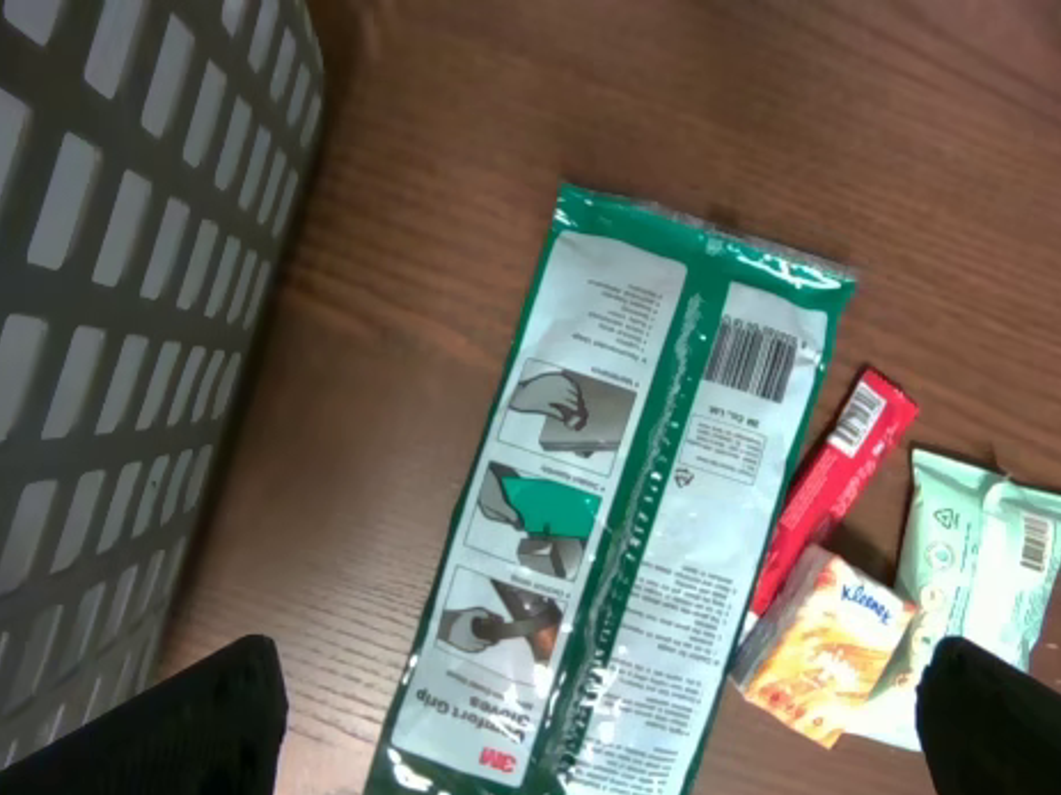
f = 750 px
<question>Relative to the green packet at (551,718), how far left/right, up/down and forward/back is the barcode at (755,353), using the camera's directions? (Unit: m)</question>
<answer>Right by 0.089 m, up by 0.157 m and forward by 0.009 m.</answer>
<question>Is the barcode too wide to fit in the gripper, which opens to 0.023 m?</question>
<answer>Yes.</answer>
